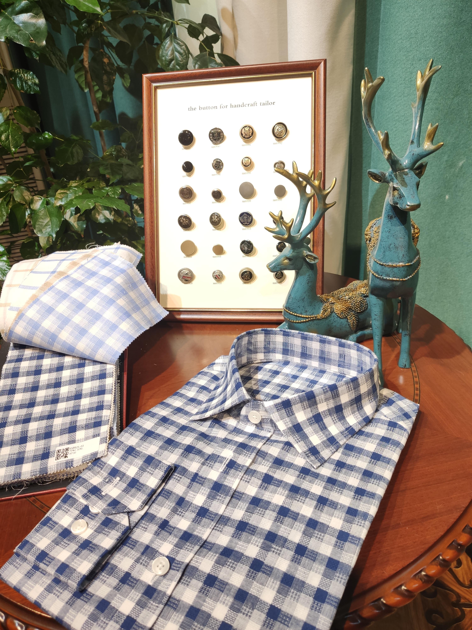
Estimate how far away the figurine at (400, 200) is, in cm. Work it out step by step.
Edges: (372, 78), (380, 382)
Physical span ≈ 30.7 cm
Span in pixels = √((380 − 372)² + (382 − 78)²) = 304 px
Focal length ≈ 490 px
Depth = focal length × physical span / span in pixels = 490 × 30.7 / 304 = 49.5 cm
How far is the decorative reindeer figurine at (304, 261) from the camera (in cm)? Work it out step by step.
Edges: (294, 162), (333, 336)
Physical span ≈ 20.7 cm
Span in pixels = √((333 − 294)² + (336 − 162)²) = 178 px
Depth = focal length × physical span / span in pixels = 490 × 20.7 / 178 = 57.0 cm
